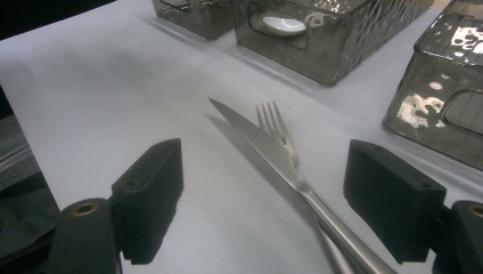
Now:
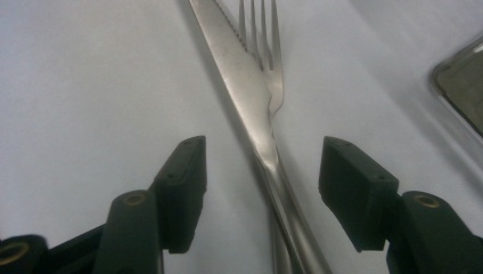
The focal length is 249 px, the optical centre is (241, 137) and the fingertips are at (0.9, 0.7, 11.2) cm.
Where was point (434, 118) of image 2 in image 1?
[398, 147]
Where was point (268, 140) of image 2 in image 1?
[299, 180]
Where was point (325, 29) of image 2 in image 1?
[309, 117]
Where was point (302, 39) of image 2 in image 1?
[298, 124]
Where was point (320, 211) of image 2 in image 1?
[347, 218]
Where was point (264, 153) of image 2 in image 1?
[300, 188]
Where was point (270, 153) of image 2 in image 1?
[304, 187]
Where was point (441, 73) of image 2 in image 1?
[387, 122]
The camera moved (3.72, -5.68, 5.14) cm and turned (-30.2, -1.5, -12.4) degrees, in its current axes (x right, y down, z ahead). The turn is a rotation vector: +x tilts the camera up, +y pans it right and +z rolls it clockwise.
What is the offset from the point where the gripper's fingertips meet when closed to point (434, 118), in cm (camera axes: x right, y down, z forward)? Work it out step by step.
Match in image 1: (398, 147)
Lens distortion: small
Without the rotation = (398, 147) rotated by (30.2, 1.5, 12.4) degrees = (431, 46)
Disparity in y = 46 - 118 = -72 px
Pixels from centre = 46 - 137 = -91 px
Depth = (focal length * move down - pixels from centre * move ahead) / disparity = (249 * (-5.68) - (-91) * 5.14) / (-72) = (-1414.32 - (-467.74)) / (-72) = -946.58 / (-72) = 13.1 cm
Right of the camera = (x - centre x) * depth / focal length = (434 - 241) * 13.1 / 249 = 10.2 cm
Down from the camera = (y - centre y) * depth / focal length = (118 - 137) * 13.1 / 249 = -1.0 cm
Offset = (right, down, depth) - fingertips = (10.2, -1.0, 13.1) - (0.9, 0.7, 11.2) = (9.3, -1.7, 1.9) cm
If I closed now, would that point be between the fingertips? no
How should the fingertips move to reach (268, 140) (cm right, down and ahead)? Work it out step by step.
Match in image 1: (299, 180)
Lens distortion: small
Without the rotation = (299, 180) rotated by (30.2, 1.5, 12.4) degrees = (312, 59)
Disparity in y = 59 - 140 = -81 px
Pixels from centre = 59 - 137 = -78 px
Depth = (focal length * move down - pixels from centre * move ahead) / disparity = (249 * (-5.68) - (-78) * 5.14) / (-81) = (-1414.32 - (-400.92)) / (-81) = -1013.4 / (-81) = 12.5 cm
Right of the camera = (x - centre x) * depth / focal length = (268 - 241) * 12.5 / 249 = 1.4 cm
Down from the camera = (y - centre y) * depth / focal length = (140 - 137) * 12.5 / 249 = 0.2 cm
Offset = (right, down, depth) - fingertips = (1.4, 0.2, 12.5) - (0.9, 0.7, 11.2) = (0.5, -0.5, 1.3) cm
If I closed now, would that point be between the fingertips? maybe
